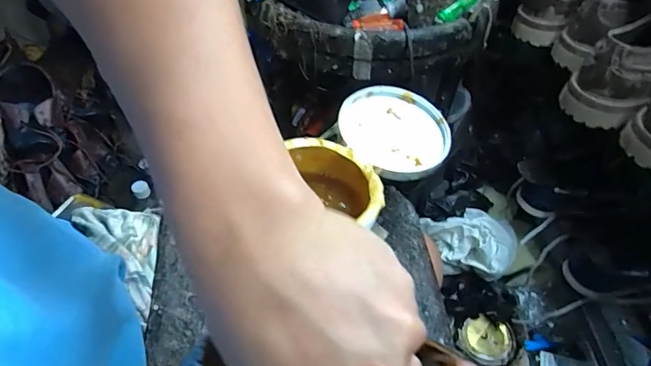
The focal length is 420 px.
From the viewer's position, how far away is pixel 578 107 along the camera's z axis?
1.670 ft

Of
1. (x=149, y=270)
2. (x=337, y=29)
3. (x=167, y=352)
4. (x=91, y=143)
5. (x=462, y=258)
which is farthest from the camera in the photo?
(x=91, y=143)

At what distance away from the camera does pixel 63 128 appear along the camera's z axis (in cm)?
97.8

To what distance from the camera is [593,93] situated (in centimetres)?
49.0

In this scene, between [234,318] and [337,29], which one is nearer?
[234,318]

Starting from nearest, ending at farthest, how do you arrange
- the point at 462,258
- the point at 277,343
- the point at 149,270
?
the point at 277,343
the point at 149,270
the point at 462,258

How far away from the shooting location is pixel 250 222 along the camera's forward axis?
16.1 centimetres

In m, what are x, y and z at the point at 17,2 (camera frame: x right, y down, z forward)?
(-0.950, -0.557, 1.295)

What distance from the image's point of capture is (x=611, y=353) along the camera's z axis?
555 mm

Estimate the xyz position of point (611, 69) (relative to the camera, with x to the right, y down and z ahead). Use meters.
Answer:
(0.315, -0.125, 0.463)

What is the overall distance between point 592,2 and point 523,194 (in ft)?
0.95

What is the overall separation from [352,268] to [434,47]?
1.560 ft

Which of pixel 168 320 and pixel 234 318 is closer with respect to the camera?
pixel 234 318

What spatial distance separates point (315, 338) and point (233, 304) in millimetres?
34

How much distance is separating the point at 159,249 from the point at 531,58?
915 millimetres

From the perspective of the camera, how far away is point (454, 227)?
29.42 inches

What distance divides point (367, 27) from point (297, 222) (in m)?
0.47

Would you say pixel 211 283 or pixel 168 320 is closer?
pixel 211 283

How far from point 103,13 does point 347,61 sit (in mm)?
446

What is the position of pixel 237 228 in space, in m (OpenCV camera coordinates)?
(-0.034, 0.017, 0.160)

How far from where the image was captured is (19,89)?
3.309 ft

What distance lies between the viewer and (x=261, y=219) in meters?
0.16

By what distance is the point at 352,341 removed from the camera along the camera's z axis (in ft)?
0.51
